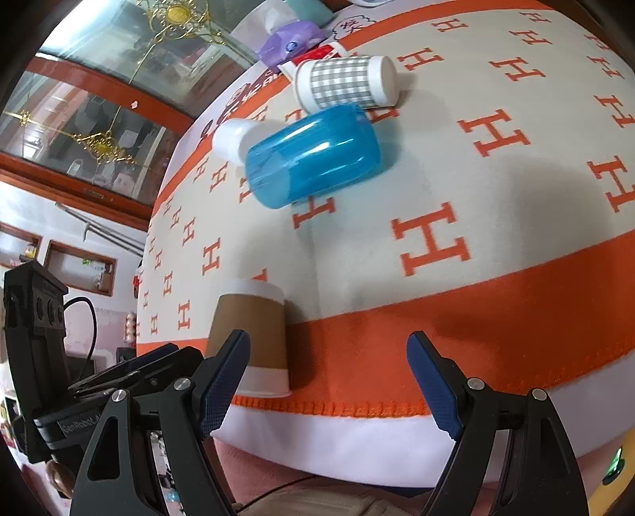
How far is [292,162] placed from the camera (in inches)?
6.94

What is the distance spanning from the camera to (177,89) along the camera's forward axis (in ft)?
1.773

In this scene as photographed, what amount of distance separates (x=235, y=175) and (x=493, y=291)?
1.153ft

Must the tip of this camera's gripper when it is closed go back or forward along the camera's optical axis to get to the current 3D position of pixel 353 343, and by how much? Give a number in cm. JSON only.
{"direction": "forward", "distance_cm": 4.2}

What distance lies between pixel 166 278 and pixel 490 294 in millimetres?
504

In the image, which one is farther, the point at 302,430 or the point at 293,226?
the point at 293,226

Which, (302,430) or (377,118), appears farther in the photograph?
(377,118)

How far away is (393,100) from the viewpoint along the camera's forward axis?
18.2 cm

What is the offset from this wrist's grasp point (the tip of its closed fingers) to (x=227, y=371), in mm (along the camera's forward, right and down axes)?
(-41, -42, 4)

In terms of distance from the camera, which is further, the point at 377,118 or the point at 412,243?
the point at 377,118

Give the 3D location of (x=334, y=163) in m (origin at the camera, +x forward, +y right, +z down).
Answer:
(0.170, 0.005, -0.083)

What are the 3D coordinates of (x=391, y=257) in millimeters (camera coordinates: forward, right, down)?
(169, 45, -11)

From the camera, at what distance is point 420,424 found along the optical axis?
130mm

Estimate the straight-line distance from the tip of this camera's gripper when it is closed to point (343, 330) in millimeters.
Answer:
50

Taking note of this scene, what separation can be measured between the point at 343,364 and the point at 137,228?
1553 millimetres

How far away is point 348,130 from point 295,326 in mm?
162

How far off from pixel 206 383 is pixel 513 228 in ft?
0.606

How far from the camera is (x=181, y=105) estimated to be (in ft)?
1.996

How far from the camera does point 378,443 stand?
0.464 feet

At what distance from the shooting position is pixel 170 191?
54.9 centimetres

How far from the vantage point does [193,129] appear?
620mm

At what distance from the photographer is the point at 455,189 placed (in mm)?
151

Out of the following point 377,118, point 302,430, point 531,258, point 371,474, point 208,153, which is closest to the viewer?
point 531,258

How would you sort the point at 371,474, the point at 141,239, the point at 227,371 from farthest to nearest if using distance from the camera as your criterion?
1. the point at 141,239
2. the point at 371,474
3. the point at 227,371

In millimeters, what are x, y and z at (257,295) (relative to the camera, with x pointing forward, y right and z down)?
(180, -54, 17)

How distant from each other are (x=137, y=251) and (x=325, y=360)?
5.467ft

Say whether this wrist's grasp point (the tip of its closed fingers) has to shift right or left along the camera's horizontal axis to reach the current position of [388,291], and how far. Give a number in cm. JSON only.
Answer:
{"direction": "right", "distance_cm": 4.1}
